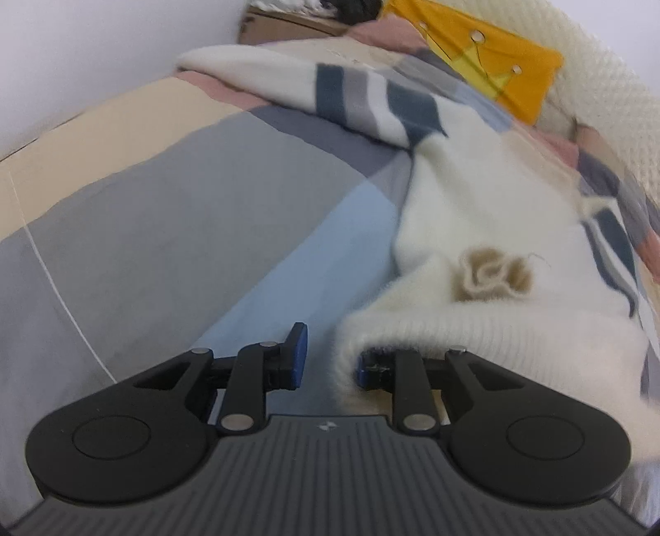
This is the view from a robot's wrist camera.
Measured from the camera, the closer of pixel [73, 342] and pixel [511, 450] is pixel [511, 450].
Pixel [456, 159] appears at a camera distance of 0.343 meters.
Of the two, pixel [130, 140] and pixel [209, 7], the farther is pixel [209, 7].
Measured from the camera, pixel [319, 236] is 0.235 meters away.
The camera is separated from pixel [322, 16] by 0.878 meters.
